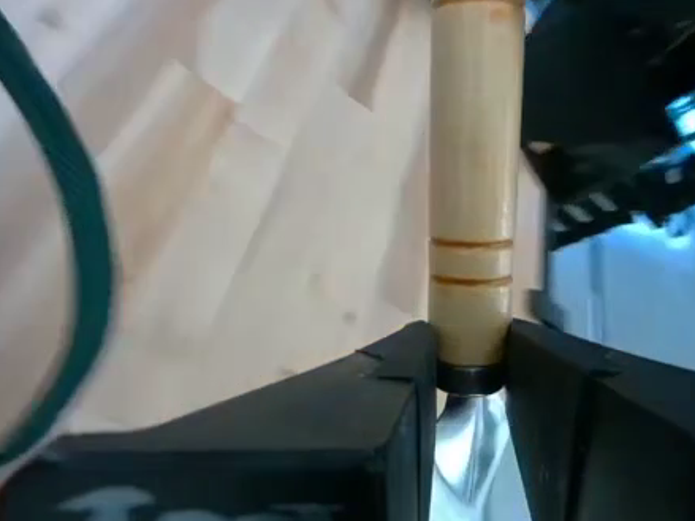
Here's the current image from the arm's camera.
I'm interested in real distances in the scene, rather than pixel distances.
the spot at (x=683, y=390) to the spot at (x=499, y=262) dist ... 4.6 cm
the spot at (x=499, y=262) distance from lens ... 9.6 cm
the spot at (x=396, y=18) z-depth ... 49.0 cm
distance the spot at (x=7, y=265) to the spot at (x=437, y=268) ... 21.6 cm
